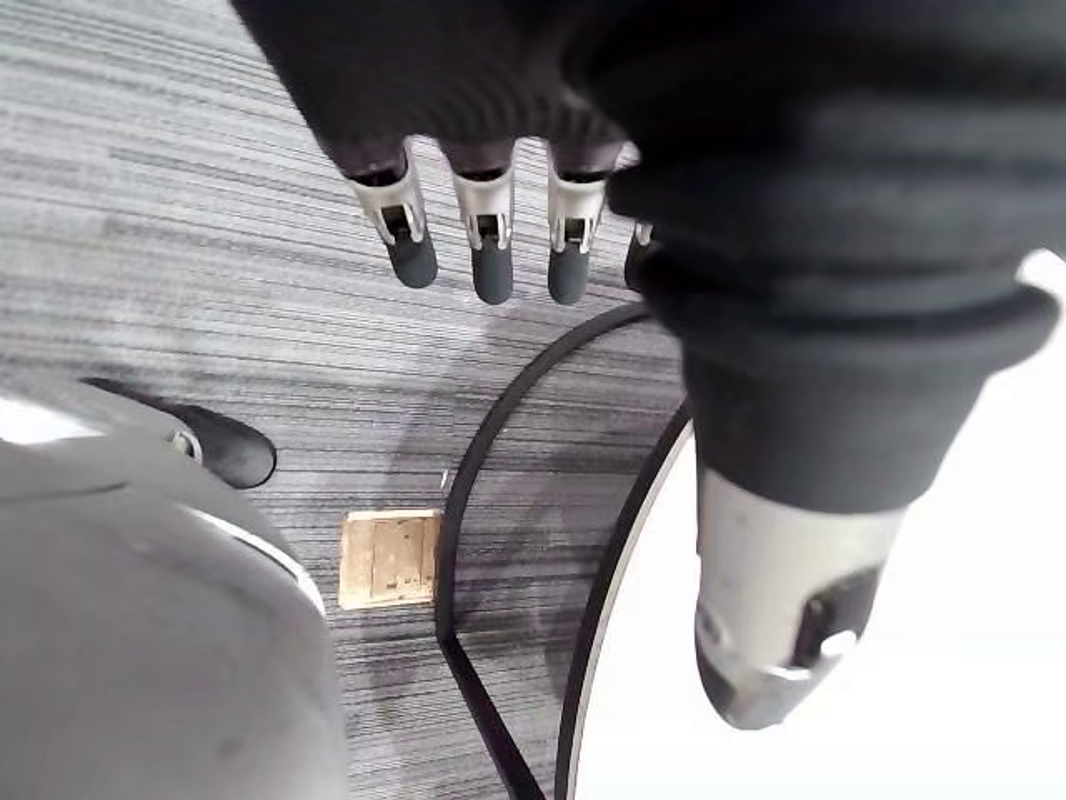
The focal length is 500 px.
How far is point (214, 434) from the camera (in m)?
0.471
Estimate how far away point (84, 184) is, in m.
0.460
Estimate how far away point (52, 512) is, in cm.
13.1
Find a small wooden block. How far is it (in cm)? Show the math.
Position in the image: (387, 545)
Edge pixels: (342, 560), (435, 560)
Span in the image = 435 - 342 = 93 px
Physical span ≈ 10.0 cm
Distance = focal length * physical span / span in the image = 500 * 10.0 / 93 = 53.8 cm
